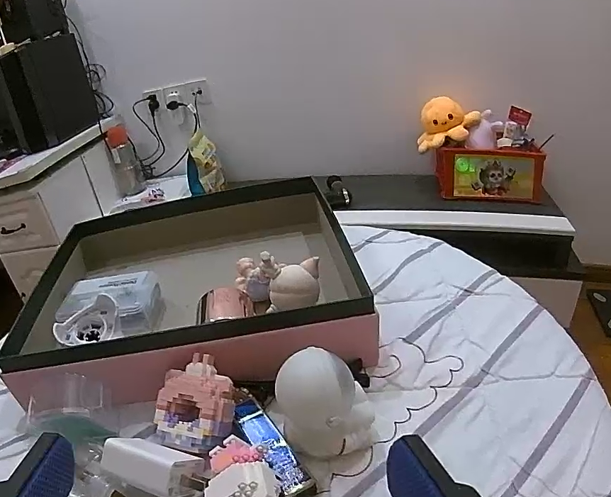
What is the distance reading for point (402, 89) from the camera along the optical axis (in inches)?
52.30

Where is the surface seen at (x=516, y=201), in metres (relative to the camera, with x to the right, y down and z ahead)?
(0.641, -0.162, 1.217)

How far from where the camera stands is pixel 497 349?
0.297 meters

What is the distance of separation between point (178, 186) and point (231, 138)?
25.0 cm

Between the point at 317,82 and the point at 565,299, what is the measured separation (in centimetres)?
100.4

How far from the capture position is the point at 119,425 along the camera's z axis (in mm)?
266

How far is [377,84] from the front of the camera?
4.377 feet

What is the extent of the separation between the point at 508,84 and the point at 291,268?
49.99 inches

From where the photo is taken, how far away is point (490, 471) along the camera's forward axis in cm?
21.3

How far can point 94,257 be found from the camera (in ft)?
1.531

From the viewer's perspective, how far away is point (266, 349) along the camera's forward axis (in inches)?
11.08

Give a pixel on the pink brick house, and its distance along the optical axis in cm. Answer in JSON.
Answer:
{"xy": [194, 405], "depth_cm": 25.9}

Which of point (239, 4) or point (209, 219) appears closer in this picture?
point (209, 219)

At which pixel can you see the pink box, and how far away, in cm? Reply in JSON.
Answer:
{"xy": [208, 348], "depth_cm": 27.4}

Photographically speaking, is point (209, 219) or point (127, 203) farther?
point (127, 203)

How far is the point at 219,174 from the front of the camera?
4.791 feet

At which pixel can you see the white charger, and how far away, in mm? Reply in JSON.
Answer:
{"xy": [152, 468], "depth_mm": 202}

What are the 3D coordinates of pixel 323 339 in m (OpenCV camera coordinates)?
(0.012, 0.060, 0.285)

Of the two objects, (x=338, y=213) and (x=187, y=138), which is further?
(x=187, y=138)

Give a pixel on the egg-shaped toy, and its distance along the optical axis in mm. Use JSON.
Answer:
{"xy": [322, 401], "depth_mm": 213}

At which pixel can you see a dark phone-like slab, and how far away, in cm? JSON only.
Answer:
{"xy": [276, 454], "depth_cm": 23.1}

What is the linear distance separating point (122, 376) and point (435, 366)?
221 millimetres
